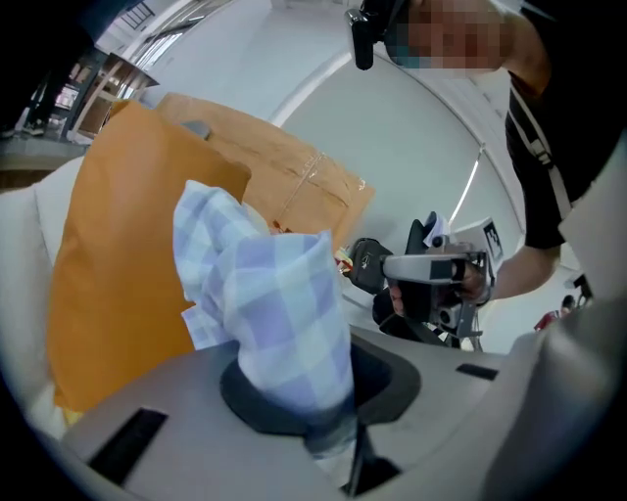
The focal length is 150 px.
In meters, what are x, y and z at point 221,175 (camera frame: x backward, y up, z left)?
(-0.236, 0.143, 0.176)

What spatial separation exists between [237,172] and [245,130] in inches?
32.25

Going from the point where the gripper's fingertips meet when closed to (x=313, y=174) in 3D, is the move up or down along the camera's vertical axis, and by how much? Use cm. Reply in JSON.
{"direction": "up", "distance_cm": 52.3}

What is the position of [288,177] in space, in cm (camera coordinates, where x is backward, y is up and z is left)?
(-84.0, 44.8, 16.0)

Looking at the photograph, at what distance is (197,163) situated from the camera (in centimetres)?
19.1

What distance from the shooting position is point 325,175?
0.86 metres

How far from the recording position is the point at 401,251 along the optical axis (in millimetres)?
1193

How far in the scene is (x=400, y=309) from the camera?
0.579ft

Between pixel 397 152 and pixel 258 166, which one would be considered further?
pixel 397 152

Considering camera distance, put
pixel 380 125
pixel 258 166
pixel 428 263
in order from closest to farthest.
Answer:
pixel 428 263 → pixel 258 166 → pixel 380 125

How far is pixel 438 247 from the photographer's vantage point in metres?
0.17

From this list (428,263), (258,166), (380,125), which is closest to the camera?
(428,263)

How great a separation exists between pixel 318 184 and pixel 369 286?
819mm

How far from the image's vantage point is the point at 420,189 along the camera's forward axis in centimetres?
108.8

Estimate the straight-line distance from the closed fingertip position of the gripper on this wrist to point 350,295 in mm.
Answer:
1051

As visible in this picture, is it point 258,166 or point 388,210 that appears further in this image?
point 388,210

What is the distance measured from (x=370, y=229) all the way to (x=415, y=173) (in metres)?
0.67

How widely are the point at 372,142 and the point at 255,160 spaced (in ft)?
2.98

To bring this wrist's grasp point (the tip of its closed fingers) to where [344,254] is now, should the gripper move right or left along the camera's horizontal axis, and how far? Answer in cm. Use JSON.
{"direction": "right", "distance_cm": 21.7}

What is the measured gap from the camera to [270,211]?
2.873 ft

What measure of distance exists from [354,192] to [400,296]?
0.85 metres

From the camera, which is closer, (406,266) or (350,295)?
(406,266)

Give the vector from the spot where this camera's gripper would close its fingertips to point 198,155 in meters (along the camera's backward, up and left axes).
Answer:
(-0.083, 0.223, 0.213)

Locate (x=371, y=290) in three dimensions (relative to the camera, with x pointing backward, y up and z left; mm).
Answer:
(-1102, -311, -448)

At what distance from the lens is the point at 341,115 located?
3.021 feet

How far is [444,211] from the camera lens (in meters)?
1.15

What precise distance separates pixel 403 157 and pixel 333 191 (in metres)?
0.77
